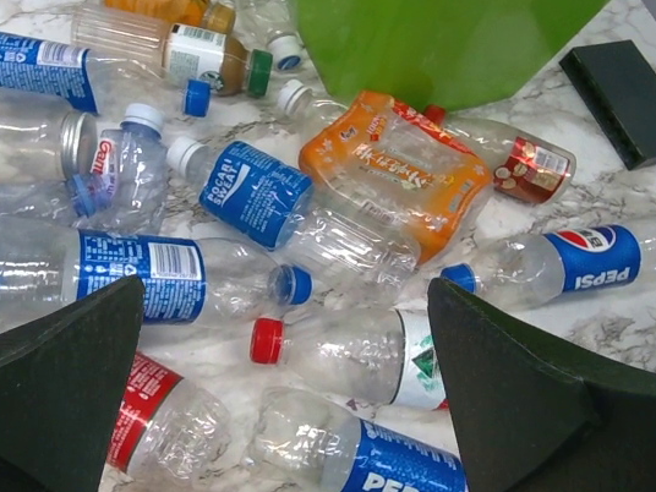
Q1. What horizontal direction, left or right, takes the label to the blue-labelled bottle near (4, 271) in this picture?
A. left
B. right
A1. A

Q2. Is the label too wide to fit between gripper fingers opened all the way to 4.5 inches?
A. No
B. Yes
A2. A

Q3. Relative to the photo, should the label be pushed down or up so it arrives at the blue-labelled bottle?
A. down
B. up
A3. A

